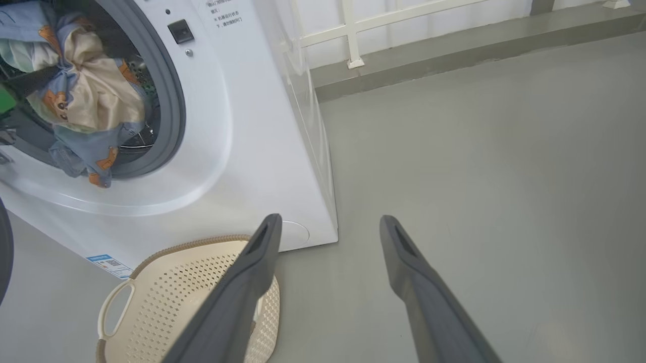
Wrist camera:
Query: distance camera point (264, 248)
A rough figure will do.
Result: 3 in
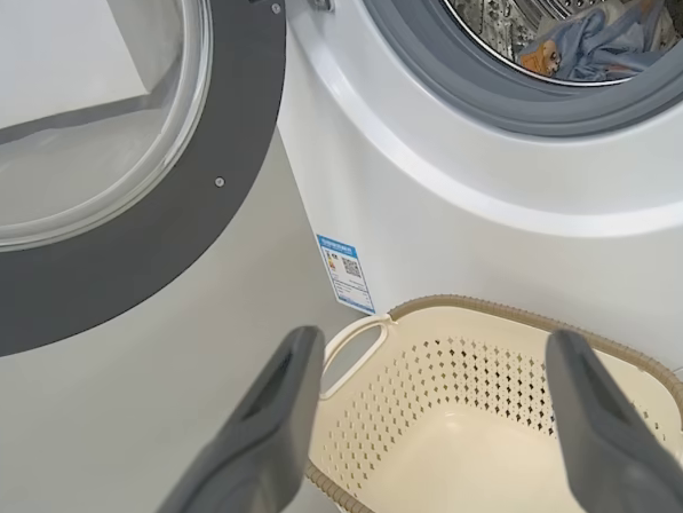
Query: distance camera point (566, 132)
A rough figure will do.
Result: 15 in
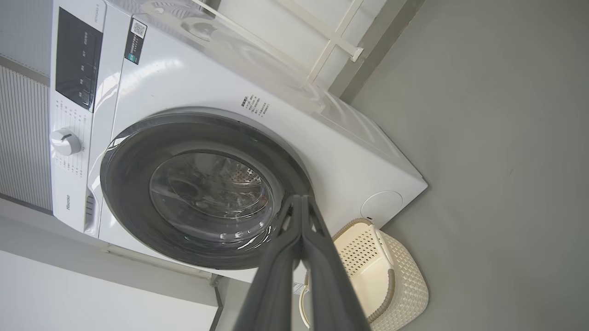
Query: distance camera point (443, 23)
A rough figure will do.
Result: 30 in
